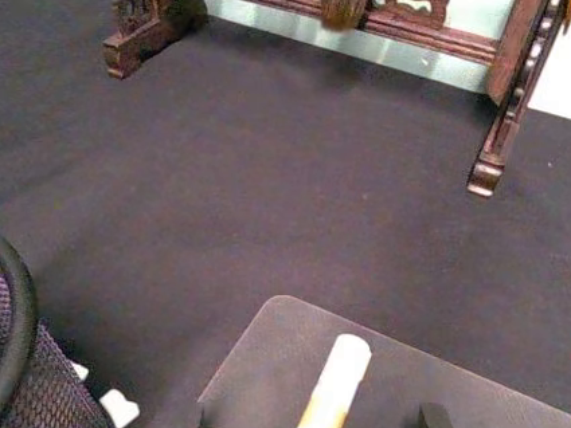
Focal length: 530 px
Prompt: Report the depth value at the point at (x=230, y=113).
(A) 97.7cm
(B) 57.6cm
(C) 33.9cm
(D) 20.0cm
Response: C

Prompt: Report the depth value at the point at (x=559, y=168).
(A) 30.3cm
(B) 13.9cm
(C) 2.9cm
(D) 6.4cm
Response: A

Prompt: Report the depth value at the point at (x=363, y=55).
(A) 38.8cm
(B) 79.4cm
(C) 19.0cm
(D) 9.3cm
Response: A

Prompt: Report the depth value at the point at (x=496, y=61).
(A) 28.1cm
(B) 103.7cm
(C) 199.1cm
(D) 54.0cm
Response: A

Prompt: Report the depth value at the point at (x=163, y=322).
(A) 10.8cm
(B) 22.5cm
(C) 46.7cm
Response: B

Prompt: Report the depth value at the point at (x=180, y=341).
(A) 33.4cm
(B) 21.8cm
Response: B

